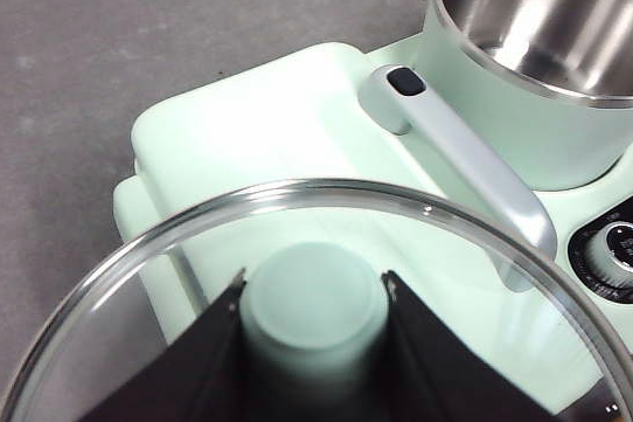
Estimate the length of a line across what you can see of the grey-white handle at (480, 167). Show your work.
True span ≈ 12.9 cm
Edge pixels: (370, 76), (554, 229)
Apparent span = sqrt((554 - 370)^2 + (229 - 76)^2) = 239 px
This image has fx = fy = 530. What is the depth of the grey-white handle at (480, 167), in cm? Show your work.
Distance = focal length * true span / apparent span = 530 * 12.9 / 239 = 28.6 cm
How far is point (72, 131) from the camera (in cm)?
41.5
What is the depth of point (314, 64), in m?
0.36
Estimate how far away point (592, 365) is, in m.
0.14
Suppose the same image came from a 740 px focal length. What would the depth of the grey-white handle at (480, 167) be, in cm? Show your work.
Distance = focal length * true span / apparent span = 740 * 12.9 / 239 = 39.9 cm
